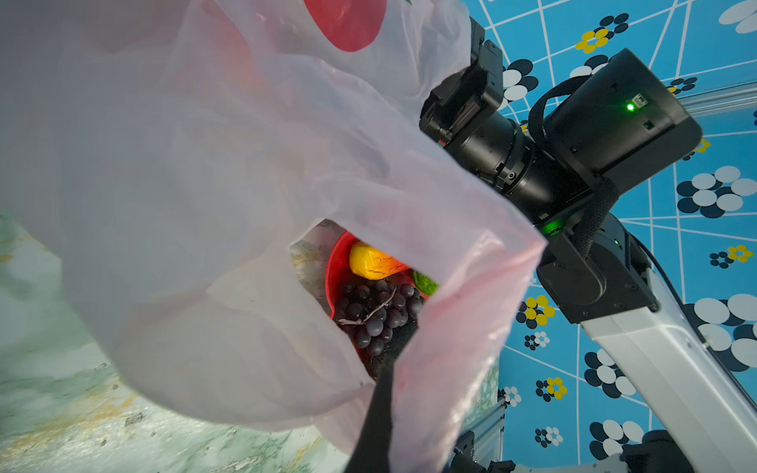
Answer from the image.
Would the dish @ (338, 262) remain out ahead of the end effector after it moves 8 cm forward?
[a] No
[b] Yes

[b] Yes

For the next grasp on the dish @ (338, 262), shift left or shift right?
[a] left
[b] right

[a] left

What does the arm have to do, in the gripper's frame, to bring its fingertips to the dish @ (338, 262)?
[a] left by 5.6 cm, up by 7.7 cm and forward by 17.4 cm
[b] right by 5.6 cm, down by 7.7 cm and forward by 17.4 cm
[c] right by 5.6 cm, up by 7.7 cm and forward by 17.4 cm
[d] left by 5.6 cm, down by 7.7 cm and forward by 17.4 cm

[d] left by 5.6 cm, down by 7.7 cm and forward by 17.4 cm

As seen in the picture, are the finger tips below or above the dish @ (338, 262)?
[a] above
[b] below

[b] below

